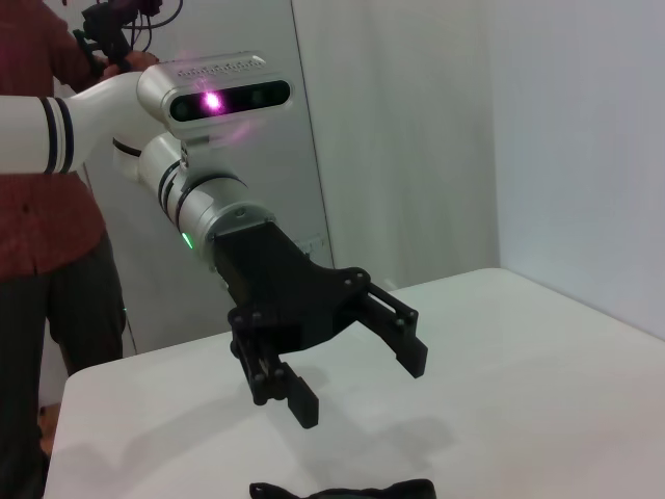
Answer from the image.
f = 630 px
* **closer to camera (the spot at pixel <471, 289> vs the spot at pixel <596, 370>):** The spot at pixel <596, 370>.
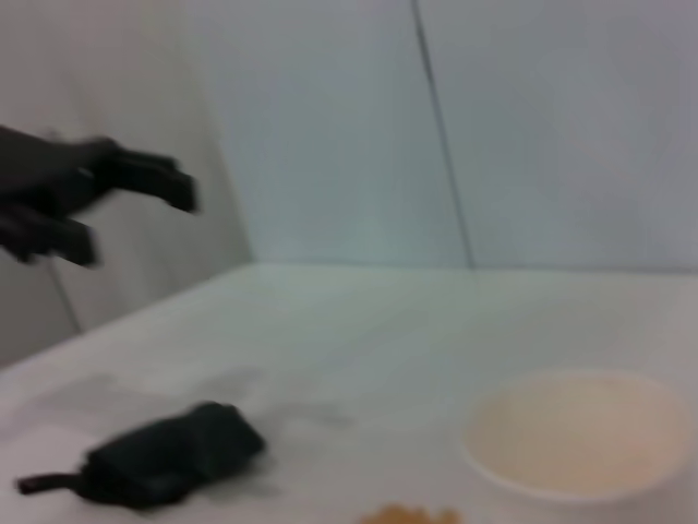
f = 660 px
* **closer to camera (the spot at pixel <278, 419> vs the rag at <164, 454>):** The rag at <164, 454>.
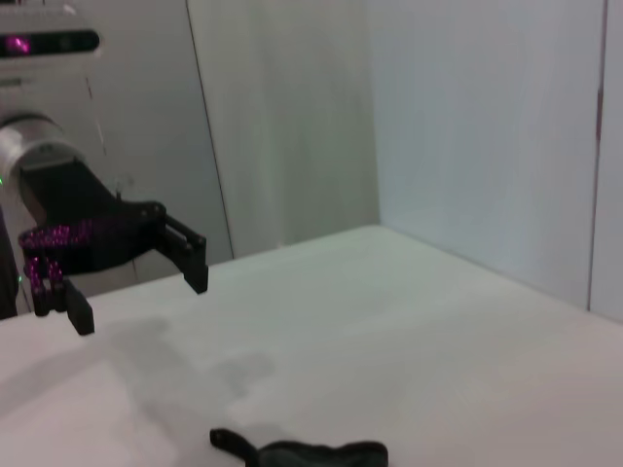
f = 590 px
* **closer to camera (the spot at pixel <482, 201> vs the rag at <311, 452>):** The rag at <311, 452>.
